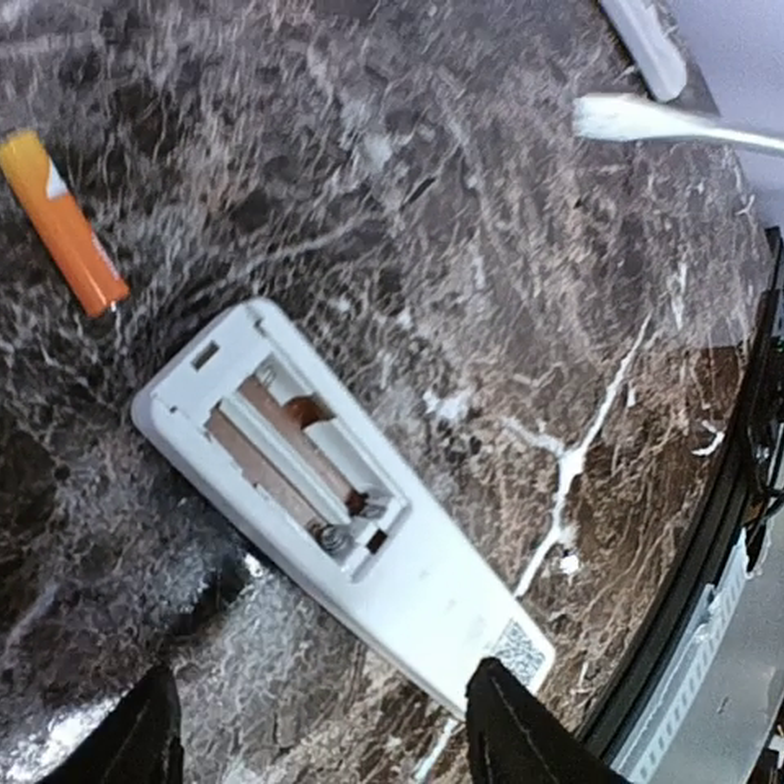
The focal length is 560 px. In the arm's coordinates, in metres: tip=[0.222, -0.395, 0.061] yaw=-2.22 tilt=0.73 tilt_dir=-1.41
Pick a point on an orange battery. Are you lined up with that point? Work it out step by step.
Orange battery: pixel (56, 216)
Where the gripper would land if it went straight down: (238, 631)
Offset right in the image ~ -0.045 m
Offset up in the image ~ 0.092 m
Image right, in the arm's axes = (cos(yaw), sin(yaw)) = (cos(-2.22), sin(-2.22)) = (-0.605, -0.797)
Image up, in the arm's axes = (-sin(yaw), cos(yaw)) = (0.797, -0.605)
Move = offset right * image right + offset up * image up = -0.045 * (-0.605, -0.797) + 0.092 * (0.797, -0.605) = (0.101, -0.020) m
Target = tip + move = (0.222, -0.395) + (0.101, -0.020) = (0.323, -0.415) m
Length of the move = sqrt(0.101**2 + (-0.020)**2) = 0.103 m
Lined up (within 0.02 m)? 0.103 >= 0.02, so no
